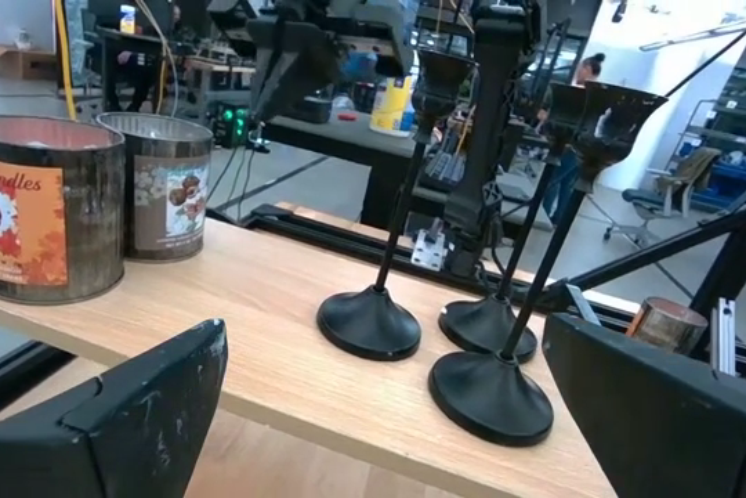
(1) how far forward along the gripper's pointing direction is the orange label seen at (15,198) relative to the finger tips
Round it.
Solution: Still 12 centimetres.
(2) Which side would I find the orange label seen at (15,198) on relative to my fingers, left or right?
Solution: Pretty sure it's left.
